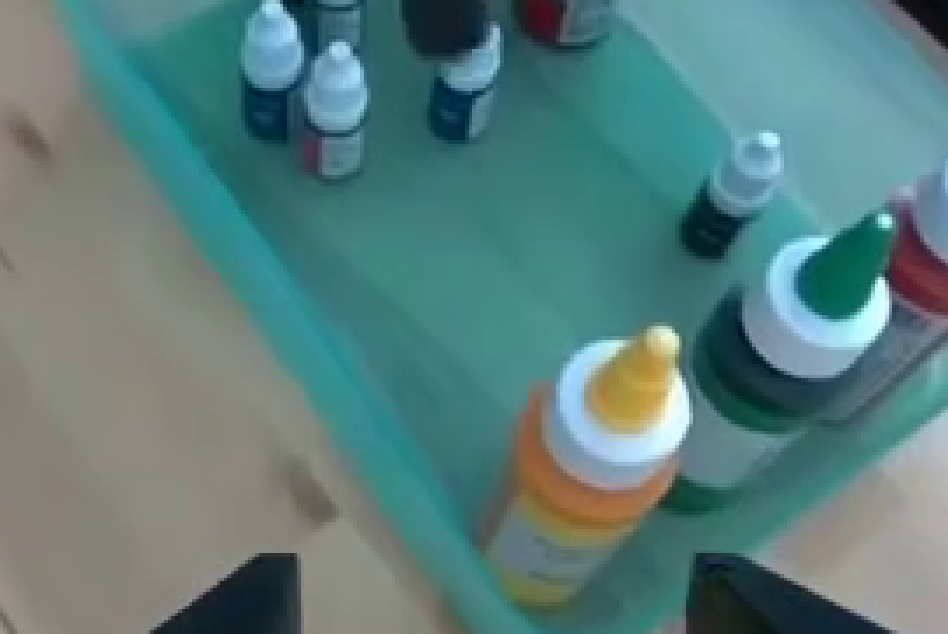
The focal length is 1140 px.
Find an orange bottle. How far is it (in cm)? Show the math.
Pixel: (606, 415)
Opposite edges: (515, 441), (665, 487)
Apparent size = sqrt((665 - 515)**2 + (487 - 441)**2) = 157 px
Real size ~ 3.1 cm
Depth = focal length * real size / apparent size = 1140 * 3.1 / 157 = 22.5 cm
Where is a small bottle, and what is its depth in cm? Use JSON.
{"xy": [746, 176], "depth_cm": 31.5}
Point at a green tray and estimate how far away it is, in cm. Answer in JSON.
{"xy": [428, 274], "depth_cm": 33.8}
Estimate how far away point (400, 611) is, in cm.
29.7
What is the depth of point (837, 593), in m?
0.311
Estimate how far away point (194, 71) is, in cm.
36.0
